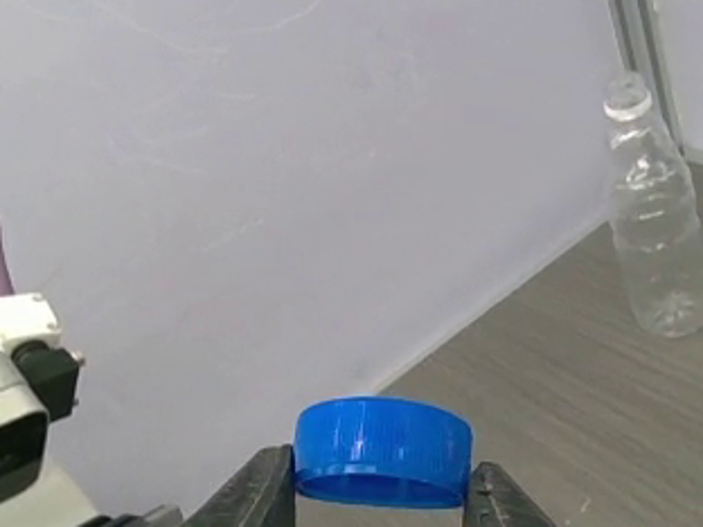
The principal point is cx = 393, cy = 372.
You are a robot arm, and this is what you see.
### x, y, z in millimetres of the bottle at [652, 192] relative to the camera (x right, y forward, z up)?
[180, 611, 125]

